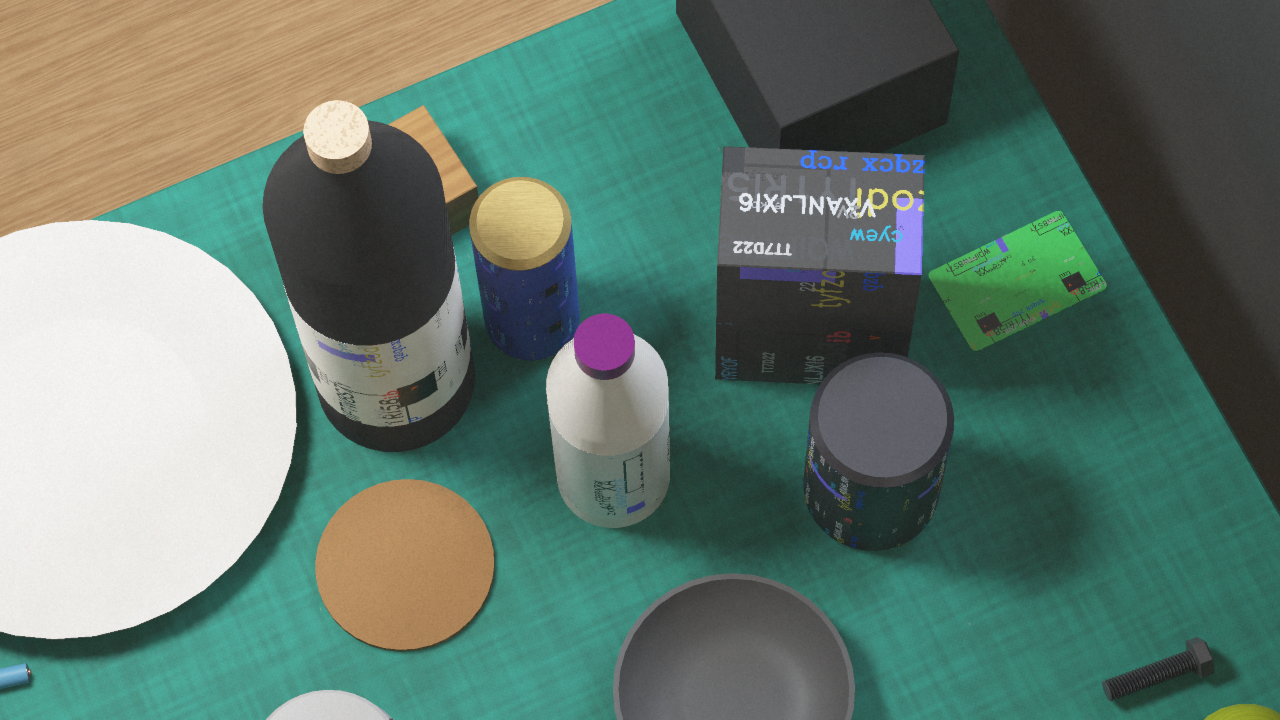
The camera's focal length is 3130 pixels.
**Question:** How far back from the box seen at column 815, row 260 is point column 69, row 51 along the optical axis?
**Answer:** 1.3 m more distance.

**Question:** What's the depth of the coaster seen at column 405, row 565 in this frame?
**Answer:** Roughly 1.7 m from the viewpoint.

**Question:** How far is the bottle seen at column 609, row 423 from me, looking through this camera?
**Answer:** Depth: 1.6 m.

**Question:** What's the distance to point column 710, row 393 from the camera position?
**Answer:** The depth is 1.7 m.

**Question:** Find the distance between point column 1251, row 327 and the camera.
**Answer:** 1.8 m, roughly.

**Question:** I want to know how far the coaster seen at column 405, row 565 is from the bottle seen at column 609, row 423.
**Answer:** ~0.2 m

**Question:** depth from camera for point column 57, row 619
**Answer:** Its depth is about 1.7 m.

